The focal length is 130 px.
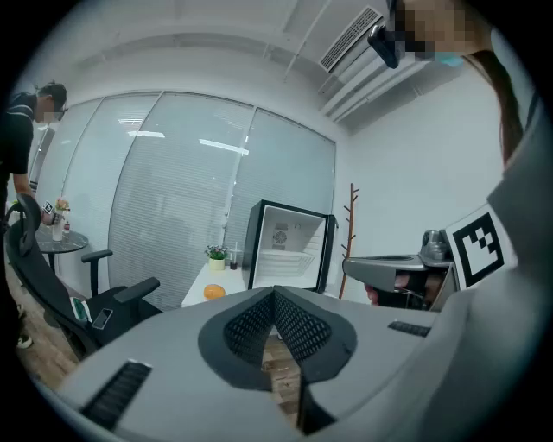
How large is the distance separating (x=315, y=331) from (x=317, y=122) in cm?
194.1

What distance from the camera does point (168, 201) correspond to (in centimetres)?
86.9

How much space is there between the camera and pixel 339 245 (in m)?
1.33

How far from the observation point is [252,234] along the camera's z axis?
669 millimetres

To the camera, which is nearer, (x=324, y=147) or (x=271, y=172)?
(x=271, y=172)

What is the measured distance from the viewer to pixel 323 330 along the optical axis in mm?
52

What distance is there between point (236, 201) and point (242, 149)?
0.49 m

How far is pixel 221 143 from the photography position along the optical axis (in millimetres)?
1020

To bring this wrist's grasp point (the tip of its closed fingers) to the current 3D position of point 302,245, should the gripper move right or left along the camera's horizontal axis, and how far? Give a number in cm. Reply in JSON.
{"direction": "right", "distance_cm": 17.5}

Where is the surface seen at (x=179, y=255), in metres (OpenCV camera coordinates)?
(-0.776, 0.286, 0.881)

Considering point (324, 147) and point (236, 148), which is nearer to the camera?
point (236, 148)

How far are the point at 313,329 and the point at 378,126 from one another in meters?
2.06

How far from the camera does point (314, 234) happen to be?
2.597 ft

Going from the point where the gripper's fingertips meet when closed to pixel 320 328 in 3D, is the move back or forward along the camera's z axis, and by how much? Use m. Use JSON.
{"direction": "back", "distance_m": 0.056}

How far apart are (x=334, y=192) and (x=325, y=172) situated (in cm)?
26.2

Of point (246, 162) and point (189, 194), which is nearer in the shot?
point (189, 194)

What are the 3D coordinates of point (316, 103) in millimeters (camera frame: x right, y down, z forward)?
(562, -1648, 1419)

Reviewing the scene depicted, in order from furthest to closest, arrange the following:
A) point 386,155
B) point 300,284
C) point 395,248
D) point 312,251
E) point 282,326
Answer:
1. point 386,155
2. point 395,248
3. point 312,251
4. point 300,284
5. point 282,326

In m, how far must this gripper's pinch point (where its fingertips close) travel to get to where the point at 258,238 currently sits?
0.50

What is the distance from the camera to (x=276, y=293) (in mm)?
97

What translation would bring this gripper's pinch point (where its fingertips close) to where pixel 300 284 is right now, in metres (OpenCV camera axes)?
(0.129, 0.319, 0.592)

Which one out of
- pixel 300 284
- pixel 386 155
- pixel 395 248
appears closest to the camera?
pixel 300 284

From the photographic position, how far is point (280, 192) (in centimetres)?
118.8

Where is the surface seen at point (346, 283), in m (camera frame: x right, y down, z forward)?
(0.731, 0.669, 1.198)

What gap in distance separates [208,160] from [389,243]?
5.683ft

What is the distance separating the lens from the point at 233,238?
1.03 meters

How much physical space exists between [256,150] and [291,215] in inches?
30.99
